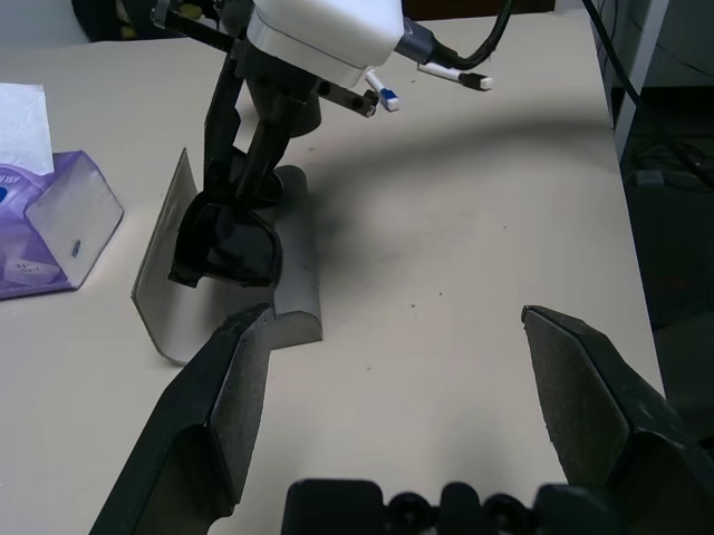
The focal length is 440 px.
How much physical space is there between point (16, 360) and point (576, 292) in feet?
1.028

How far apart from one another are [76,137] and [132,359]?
38.3 cm

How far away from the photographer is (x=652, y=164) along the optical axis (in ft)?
5.396

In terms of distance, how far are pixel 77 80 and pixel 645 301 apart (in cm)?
81.0

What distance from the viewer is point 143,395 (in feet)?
0.713

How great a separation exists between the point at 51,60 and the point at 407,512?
3.449ft

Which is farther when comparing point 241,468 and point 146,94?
point 146,94

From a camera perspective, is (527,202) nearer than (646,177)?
Yes

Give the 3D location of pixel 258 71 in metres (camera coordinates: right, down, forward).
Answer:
(-0.041, -0.082, 0.182)

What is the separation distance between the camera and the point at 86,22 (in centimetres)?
152.0

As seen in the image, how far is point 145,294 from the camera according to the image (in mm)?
210

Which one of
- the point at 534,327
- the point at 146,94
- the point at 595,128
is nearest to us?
the point at 534,327

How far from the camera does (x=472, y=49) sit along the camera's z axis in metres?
0.530

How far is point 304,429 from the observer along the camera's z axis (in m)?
0.191

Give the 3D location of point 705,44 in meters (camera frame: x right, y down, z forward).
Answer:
(1.427, -0.917, 1.777)

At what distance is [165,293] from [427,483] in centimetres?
16.1

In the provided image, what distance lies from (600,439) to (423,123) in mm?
362

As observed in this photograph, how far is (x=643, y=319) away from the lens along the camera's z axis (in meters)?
0.206

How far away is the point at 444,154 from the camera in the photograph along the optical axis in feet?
1.155

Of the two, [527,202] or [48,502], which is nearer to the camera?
[48,502]

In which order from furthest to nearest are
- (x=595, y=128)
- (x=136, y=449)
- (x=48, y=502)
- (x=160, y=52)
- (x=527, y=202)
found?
(x=160, y=52)
(x=595, y=128)
(x=527, y=202)
(x=48, y=502)
(x=136, y=449)

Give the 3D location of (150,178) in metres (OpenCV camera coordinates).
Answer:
(-0.188, -0.081, 0.394)

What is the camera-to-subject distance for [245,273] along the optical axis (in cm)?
20.8
